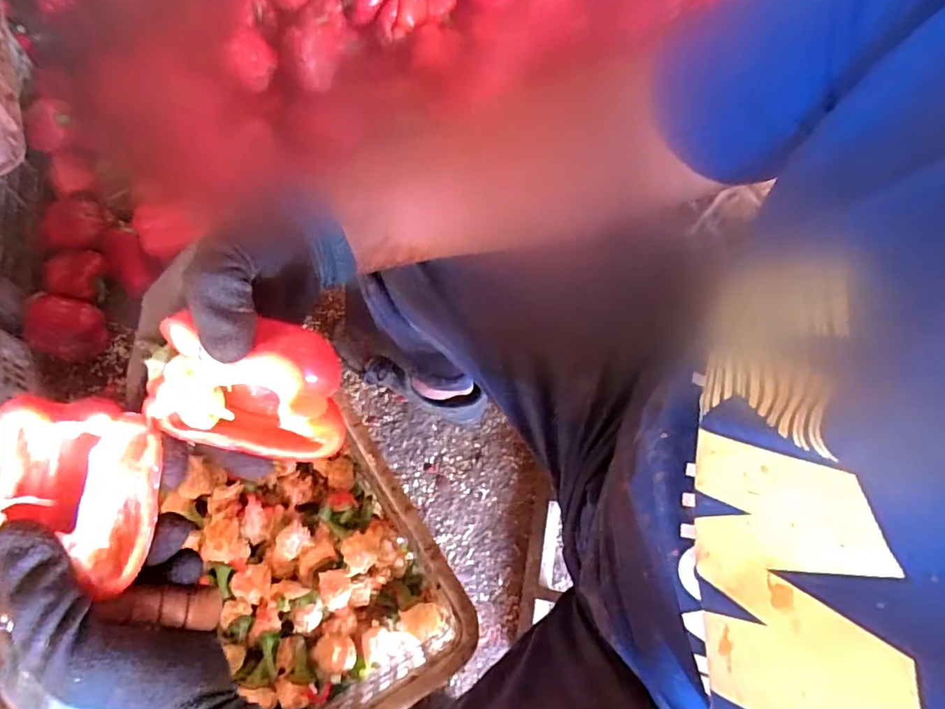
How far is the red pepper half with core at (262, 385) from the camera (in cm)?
28.1
